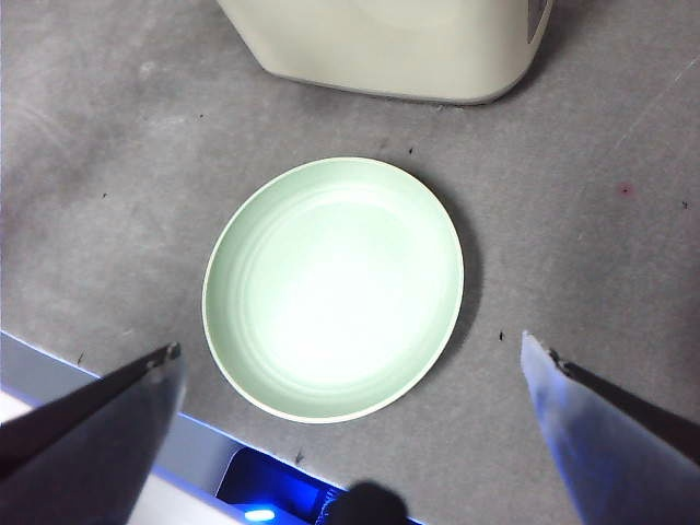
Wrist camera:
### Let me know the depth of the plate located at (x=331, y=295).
about 14.7 inches

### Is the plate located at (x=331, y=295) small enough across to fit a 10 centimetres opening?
no

